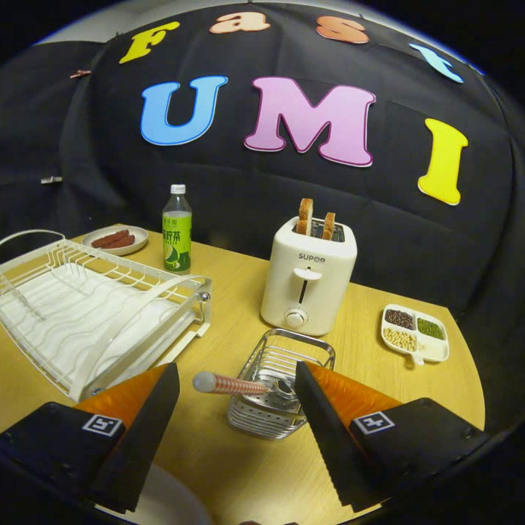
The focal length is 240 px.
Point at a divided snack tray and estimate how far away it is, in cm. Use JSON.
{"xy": [430, 348], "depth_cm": 30.9}
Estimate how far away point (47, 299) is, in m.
0.338
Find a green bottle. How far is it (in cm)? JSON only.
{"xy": [178, 212], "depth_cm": 43.2}
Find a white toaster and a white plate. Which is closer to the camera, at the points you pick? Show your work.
White toaster: at (310, 259), depth: about 30.1 cm
White plate: at (138, 232), depth: about 66.7 cm
Depths: 30.1 < 66.7
Answer: white toaster
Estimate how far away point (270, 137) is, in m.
0.538
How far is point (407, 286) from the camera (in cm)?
61.5
